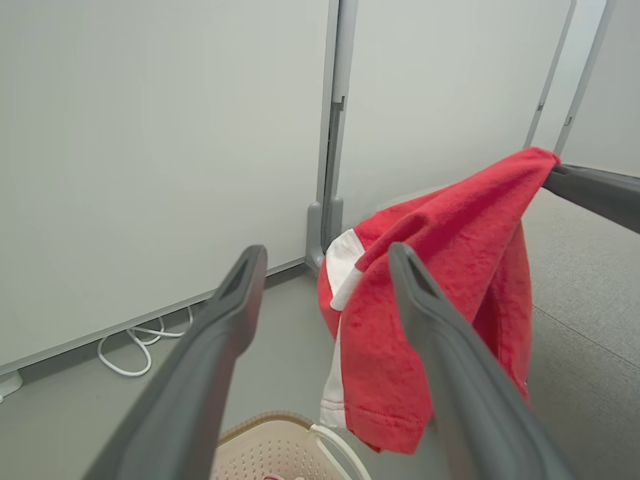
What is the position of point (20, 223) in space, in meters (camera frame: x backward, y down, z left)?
(-0.502, -0.025, 0.457)

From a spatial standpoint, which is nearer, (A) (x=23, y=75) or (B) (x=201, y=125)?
(A) (x=23, y=75)

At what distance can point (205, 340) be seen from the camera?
0.238 feet

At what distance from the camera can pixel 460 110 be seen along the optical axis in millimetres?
1013

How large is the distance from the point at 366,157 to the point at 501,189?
75.4 centimetres

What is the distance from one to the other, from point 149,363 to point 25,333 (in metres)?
0.214

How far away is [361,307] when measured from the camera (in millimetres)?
206

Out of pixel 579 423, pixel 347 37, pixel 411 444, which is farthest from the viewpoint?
pixel 347 37

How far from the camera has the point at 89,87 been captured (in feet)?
1.573

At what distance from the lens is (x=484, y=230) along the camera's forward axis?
0.168 m

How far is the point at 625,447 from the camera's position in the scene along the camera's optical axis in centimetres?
30.2

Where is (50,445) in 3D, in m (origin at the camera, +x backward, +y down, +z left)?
(-0.538, 0.336, 0.441)

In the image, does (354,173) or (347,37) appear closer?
(347,37)

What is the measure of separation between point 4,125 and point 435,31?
2.974 feet

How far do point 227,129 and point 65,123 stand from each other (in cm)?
25.0

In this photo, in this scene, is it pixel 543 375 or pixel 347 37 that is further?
pixel 347 37

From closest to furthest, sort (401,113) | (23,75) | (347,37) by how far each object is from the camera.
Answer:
1. (23,75)
2. (347,37)
3. (401,113)

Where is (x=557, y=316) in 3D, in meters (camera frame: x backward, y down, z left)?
(-0.365, 0.090, -0.280)

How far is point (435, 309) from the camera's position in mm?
70

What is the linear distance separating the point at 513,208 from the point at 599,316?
0.994ft

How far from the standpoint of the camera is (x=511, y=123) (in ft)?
4.000

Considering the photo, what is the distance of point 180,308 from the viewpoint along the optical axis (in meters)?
0.744

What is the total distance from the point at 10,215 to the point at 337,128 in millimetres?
632
